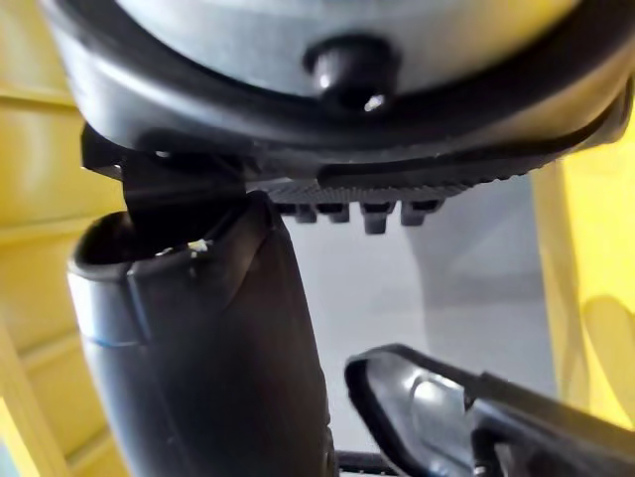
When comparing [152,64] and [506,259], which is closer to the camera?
[152,64]

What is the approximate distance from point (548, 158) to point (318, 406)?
0.081 meters

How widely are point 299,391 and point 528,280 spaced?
143 mm

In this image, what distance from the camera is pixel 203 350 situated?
0.190 feet

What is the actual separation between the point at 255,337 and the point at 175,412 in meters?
0.020

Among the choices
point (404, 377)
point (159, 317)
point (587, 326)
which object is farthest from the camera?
point (587, 326)

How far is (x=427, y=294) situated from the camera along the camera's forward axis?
17.9cm

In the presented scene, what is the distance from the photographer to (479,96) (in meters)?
0.058

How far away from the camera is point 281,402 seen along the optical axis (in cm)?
7.1

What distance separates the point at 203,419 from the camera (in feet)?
0.200

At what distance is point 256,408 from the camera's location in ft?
0.219

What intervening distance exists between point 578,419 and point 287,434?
0.059m

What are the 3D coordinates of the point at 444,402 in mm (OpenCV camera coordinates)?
(27, 36, 66)

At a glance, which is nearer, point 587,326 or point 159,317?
point 159,317

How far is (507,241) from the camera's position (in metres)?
0.158

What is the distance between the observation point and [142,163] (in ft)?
0.222

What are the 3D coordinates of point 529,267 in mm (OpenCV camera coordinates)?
(108, 13, 156)

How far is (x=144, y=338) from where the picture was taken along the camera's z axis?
0.054 m

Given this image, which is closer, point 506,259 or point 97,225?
point 97,225

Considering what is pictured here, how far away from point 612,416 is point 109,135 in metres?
0.208

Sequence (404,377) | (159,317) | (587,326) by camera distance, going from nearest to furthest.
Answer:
(159,317) → (404,377) → (587,326)

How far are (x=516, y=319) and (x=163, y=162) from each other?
183mm

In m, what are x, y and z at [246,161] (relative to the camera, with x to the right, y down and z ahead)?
(-0.018, -0.019, 0.069)
